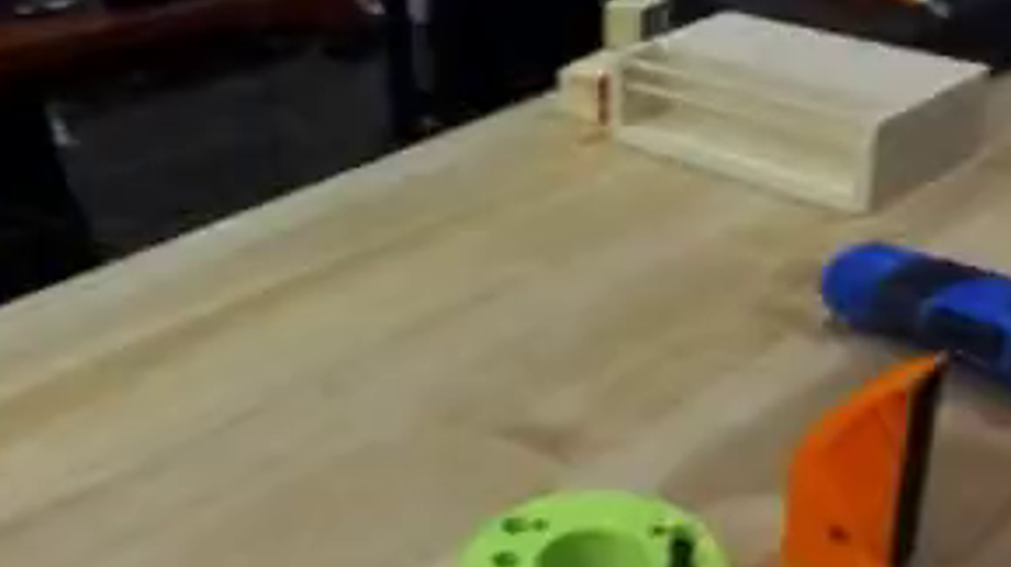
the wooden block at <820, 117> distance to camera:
26.8 in
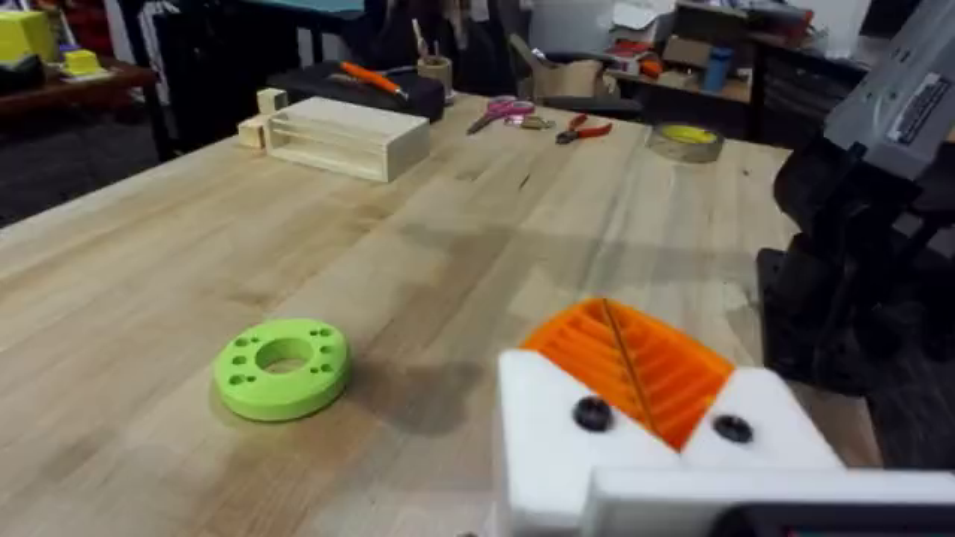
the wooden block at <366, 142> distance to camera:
26.2 in
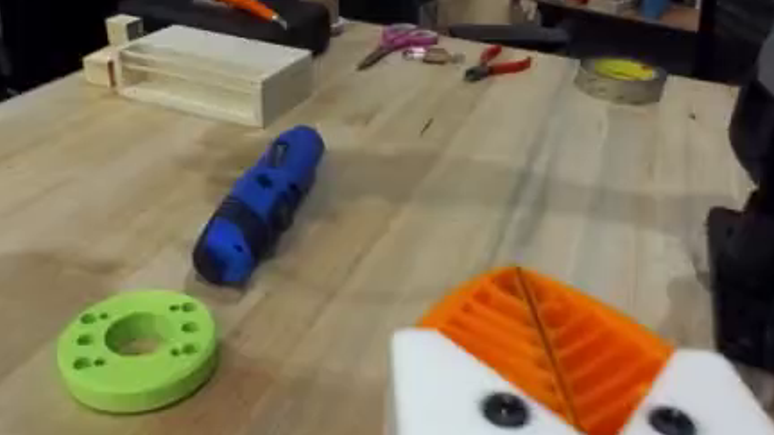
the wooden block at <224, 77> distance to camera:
26.5 in
